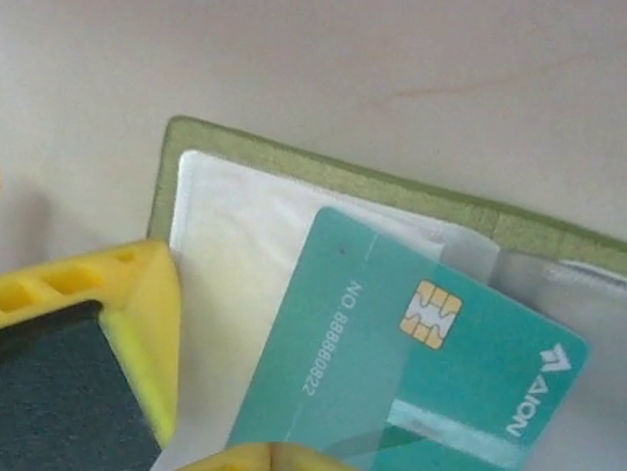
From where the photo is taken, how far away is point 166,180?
0.596 ft

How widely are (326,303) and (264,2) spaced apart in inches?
2.90

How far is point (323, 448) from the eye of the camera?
6.08 inches

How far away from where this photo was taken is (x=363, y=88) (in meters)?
0.14

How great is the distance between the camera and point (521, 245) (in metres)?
0.12

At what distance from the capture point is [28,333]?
0.310ft

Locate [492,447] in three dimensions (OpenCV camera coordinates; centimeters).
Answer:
(3.5, 4.2, 12.9)

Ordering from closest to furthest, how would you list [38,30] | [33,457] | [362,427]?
[33,457]
[362,427]
[38,30]

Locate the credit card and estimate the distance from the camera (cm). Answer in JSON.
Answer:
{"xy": [412, 362], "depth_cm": 13.7}

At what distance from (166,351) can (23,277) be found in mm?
30

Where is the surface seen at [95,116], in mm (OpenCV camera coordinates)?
(-70, -38, 199)

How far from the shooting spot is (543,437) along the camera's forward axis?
124 mm

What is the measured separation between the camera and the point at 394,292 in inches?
5.46

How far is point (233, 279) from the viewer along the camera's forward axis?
170 mm

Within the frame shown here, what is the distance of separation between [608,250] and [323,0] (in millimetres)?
79

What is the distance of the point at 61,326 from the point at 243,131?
0.08 metres

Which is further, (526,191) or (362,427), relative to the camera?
(362,427)

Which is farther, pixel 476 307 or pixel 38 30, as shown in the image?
pixel 38 30
